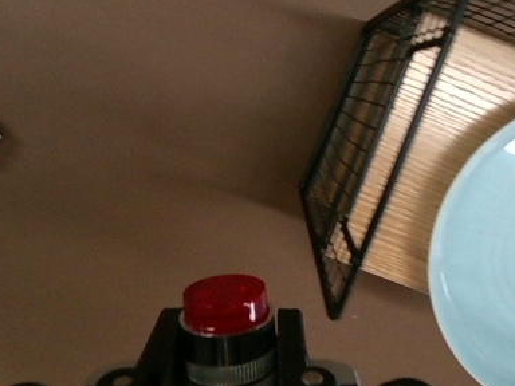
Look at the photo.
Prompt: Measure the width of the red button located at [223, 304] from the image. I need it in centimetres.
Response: 2.3cm.

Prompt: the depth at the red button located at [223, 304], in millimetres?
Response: 139mm.

